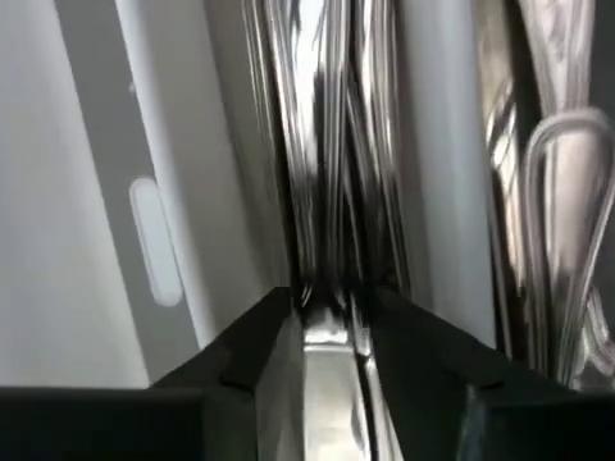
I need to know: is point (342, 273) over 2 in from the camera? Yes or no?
yes
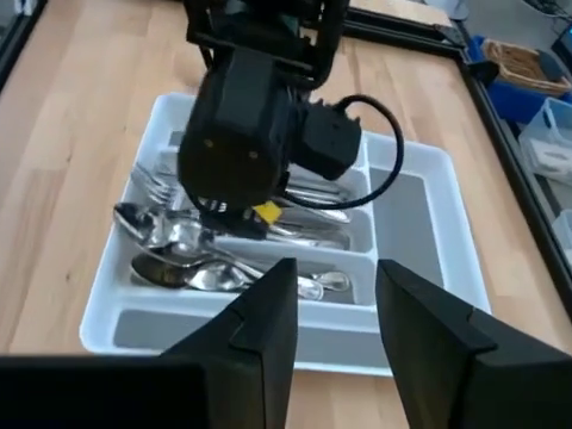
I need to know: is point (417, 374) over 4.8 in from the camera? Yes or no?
no
